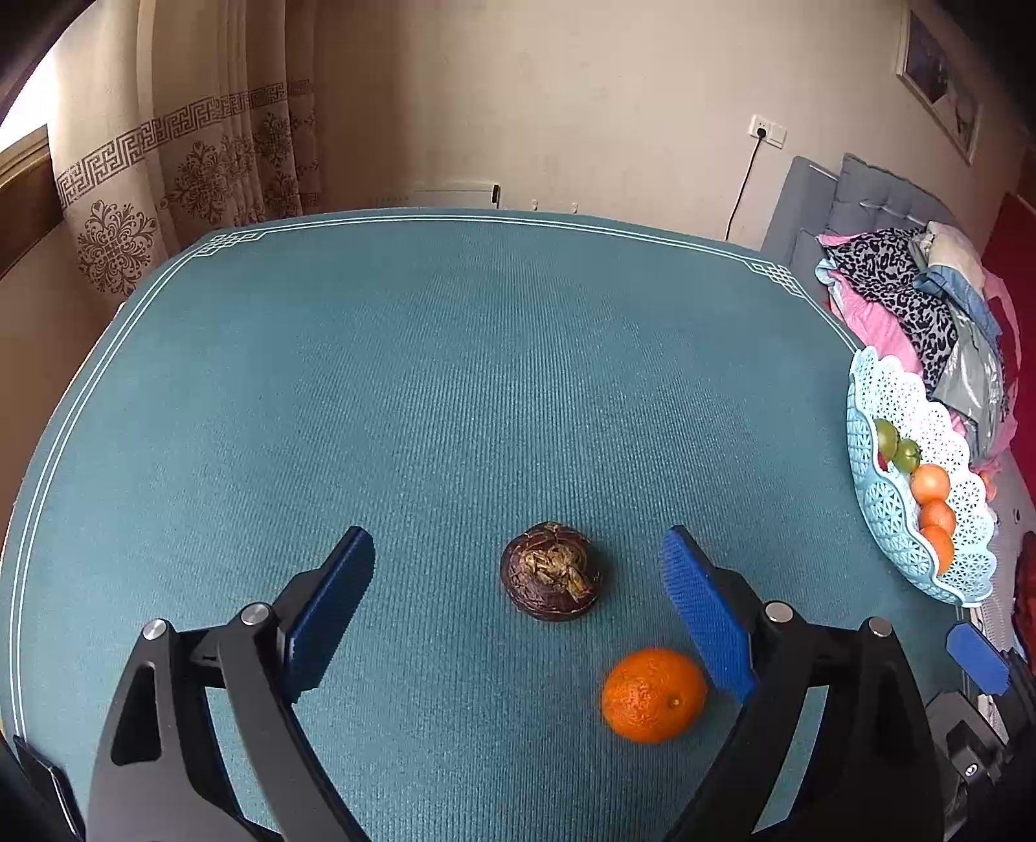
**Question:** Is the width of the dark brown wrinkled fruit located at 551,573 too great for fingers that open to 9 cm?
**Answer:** no

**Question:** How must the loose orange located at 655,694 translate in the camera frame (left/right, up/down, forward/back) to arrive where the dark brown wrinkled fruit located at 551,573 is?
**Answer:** 3.4 cm to the left, 3.6 cm up, 3.2 cm forward

